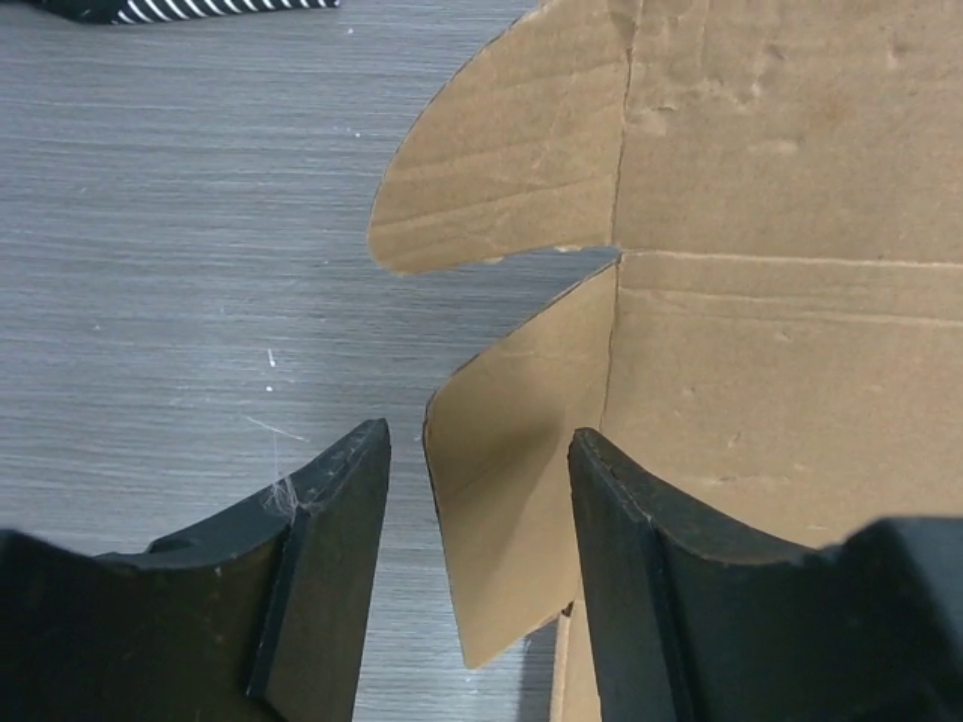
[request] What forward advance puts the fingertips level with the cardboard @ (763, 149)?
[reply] 4.9 cm
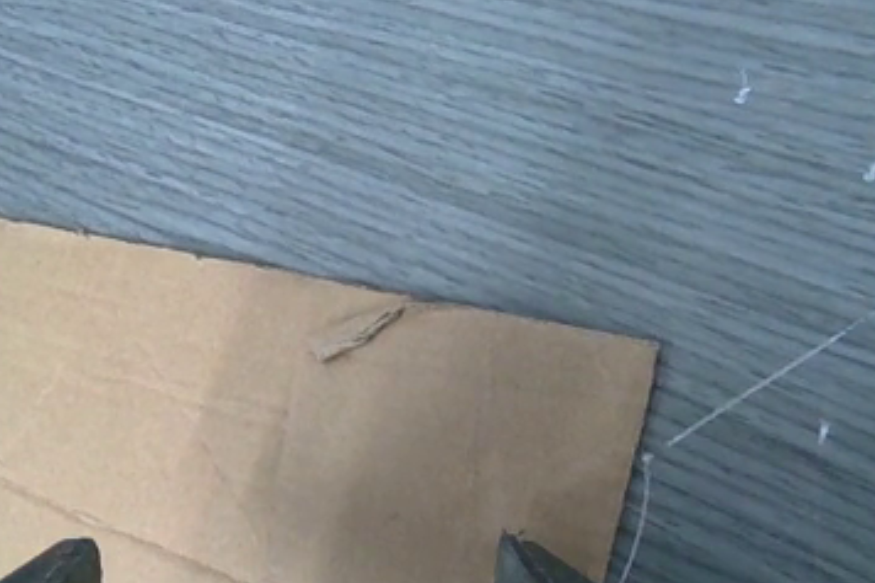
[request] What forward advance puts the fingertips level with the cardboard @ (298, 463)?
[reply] 2.7 cm
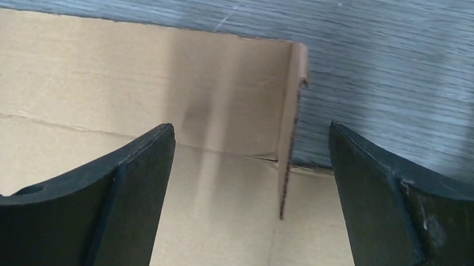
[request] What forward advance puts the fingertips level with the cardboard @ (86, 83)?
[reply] 2.7 cm
